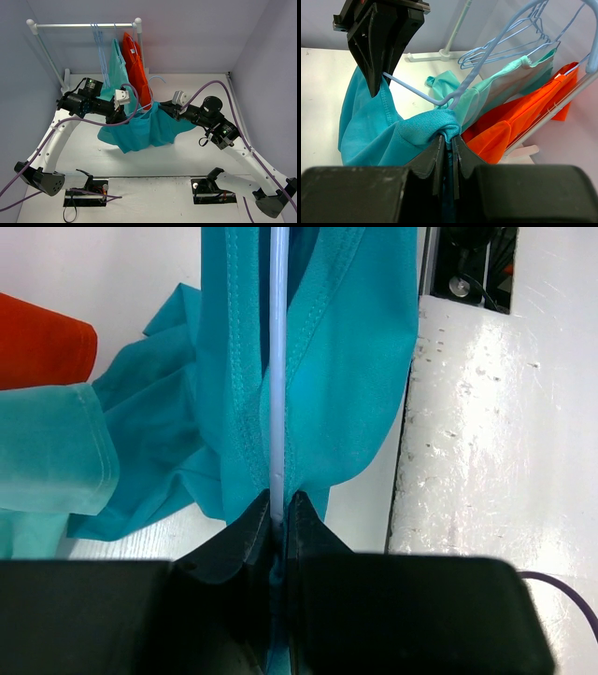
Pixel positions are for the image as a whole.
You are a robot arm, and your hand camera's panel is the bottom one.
Q: From the camera's point of view, which is nearer: the point at <364, 342> or the point at <420, 353>?
A: point at <364, 342>
Q: Looking at this photo, is the point at <366, 326> or the point at <484, 407> farther from where the picture was taken?
A: point at <484, 407>
Q: Please report the distance between the lens and the point at <73, 301>. Answer in inches. Digits only.
A: 16.3
Q: Ranking the point at <135, 405> and the point at <458, 245> by distance from the camera, which comes out farther?
A: point at <458, 245>
Q: Between the point at <420, 353> and the point at <366, 326>, how far is it (inches)? Digits only.
A: 13.2
Q: How far off is the point at <484, 407> from the point at <135, 405> (inches)? Digits only.
A: 16.6
